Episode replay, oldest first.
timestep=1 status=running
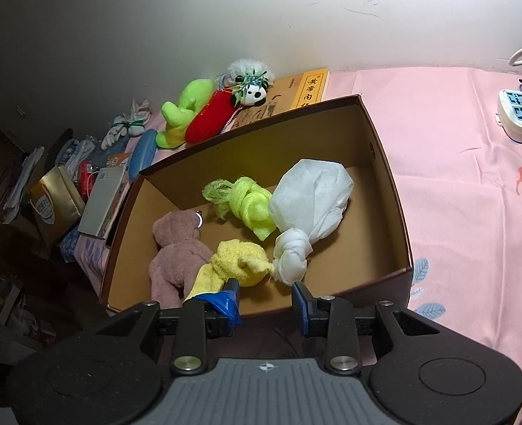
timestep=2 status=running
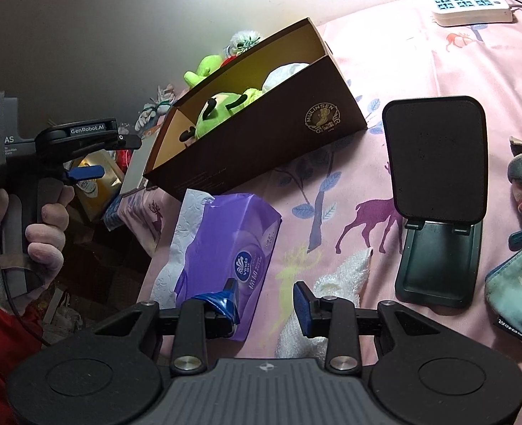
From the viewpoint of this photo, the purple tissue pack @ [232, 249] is 0.259 metres away.
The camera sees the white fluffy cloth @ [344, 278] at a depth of 0.218 metres.
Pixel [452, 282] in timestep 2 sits 0.166 metres from the camera.
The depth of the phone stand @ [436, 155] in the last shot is 0.139 metres.
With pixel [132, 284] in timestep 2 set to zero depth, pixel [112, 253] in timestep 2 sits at -0.796 metres.
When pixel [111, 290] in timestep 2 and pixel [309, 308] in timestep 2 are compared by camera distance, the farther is pixel [111, 290] in timestep 2.
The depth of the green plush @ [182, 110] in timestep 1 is 0.551 metres.
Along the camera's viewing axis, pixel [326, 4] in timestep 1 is 0.367 metres out.
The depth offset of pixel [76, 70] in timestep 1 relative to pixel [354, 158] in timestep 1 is 0.343 metres.
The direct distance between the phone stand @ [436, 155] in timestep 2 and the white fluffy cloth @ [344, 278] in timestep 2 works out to 0.128 metres.
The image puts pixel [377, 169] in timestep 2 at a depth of 0.271 metres.
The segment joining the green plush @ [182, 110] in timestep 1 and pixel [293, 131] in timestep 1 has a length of 0.349 metres.
